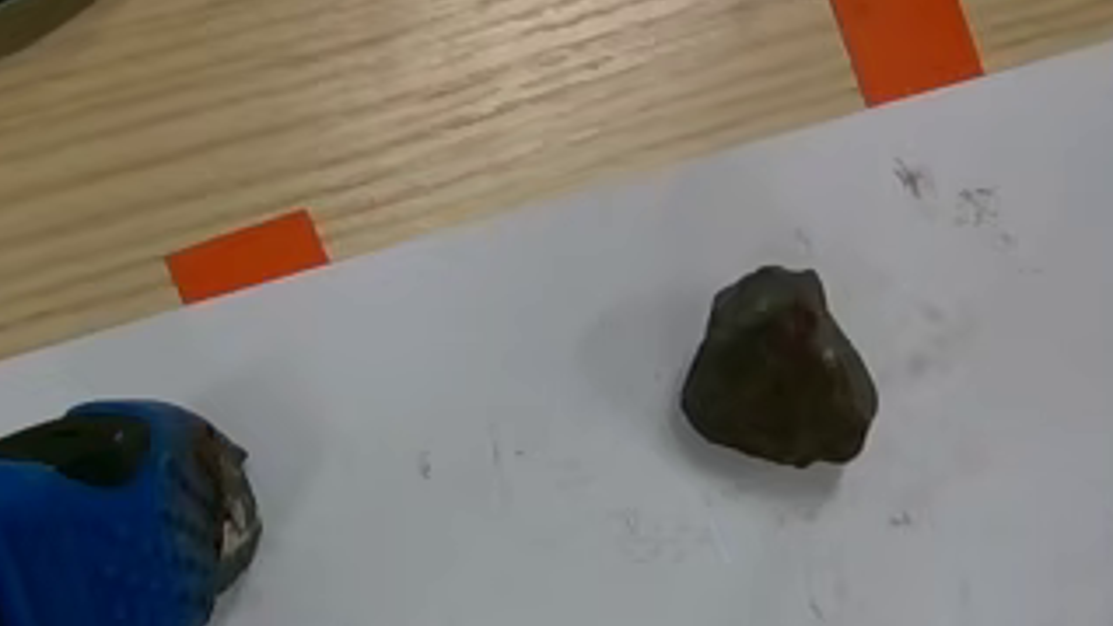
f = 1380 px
Q1. Which vertical edge of the frame is not the closest one to the dark stone, left or right? Format: JSON
A1. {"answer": "left"}

Q2. To centre the dark stone in a zoomed-in view, which direction should the view window pan, right or left? Format: JSON
A2. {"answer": "right"}

